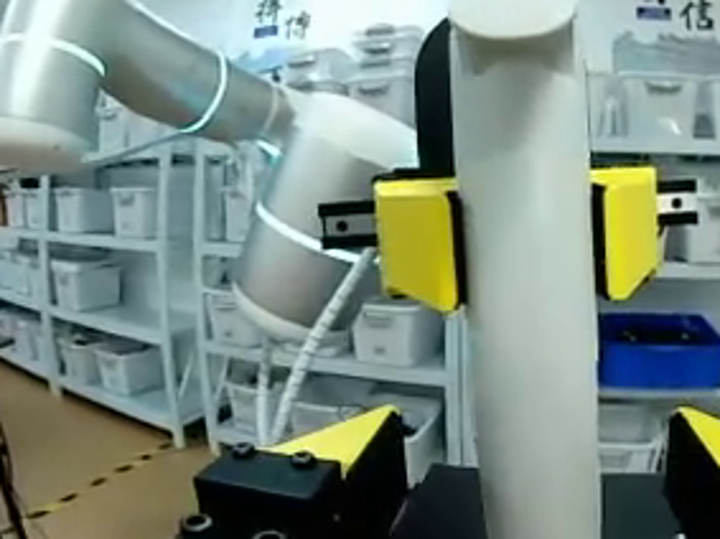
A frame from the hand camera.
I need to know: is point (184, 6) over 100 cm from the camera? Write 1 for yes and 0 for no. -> 1
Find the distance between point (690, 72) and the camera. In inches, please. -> approximately 73.0 in
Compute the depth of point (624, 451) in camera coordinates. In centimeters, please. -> approximately 161.6 cm
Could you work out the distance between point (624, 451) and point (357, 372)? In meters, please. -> approximately 1.012 m
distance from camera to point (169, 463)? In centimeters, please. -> approximately 227.1 cm
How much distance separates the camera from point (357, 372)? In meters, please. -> approximately 2.026 m
